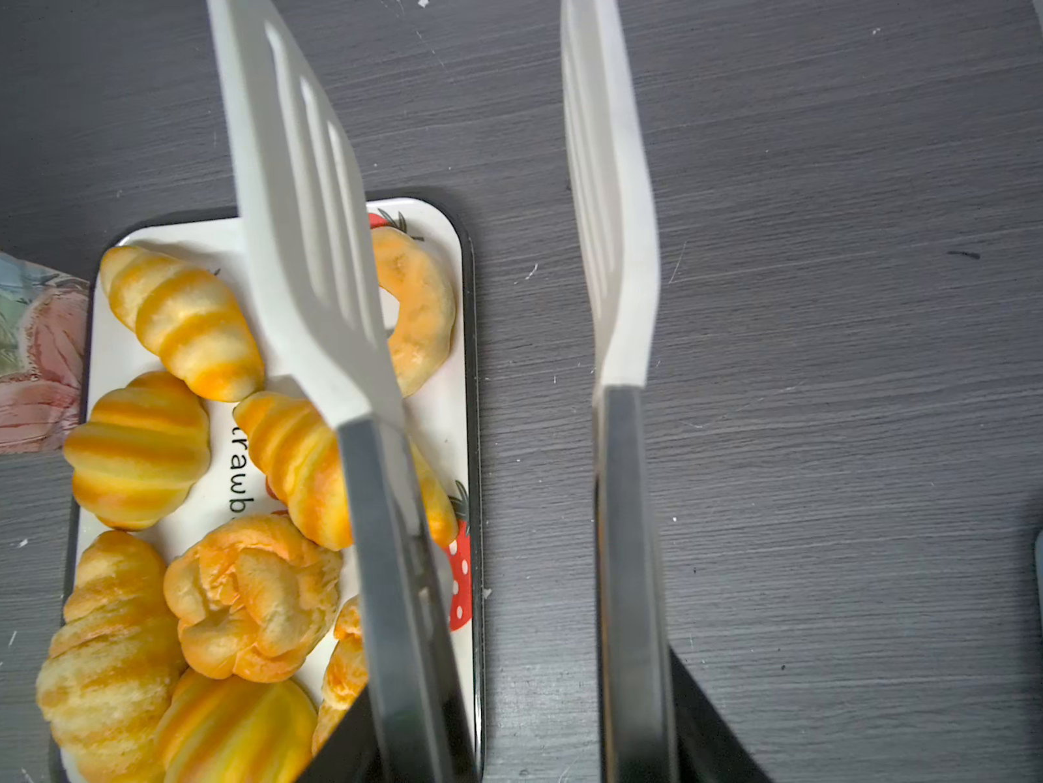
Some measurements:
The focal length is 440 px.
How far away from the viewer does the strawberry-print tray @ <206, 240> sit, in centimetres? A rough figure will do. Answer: 31 centimetres.
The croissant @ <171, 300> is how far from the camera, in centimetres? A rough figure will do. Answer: 27 centimetres.
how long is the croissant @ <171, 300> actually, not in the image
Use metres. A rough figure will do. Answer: 0.13 metres.
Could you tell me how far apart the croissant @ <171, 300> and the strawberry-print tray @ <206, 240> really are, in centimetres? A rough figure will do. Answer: 6 centimetres.
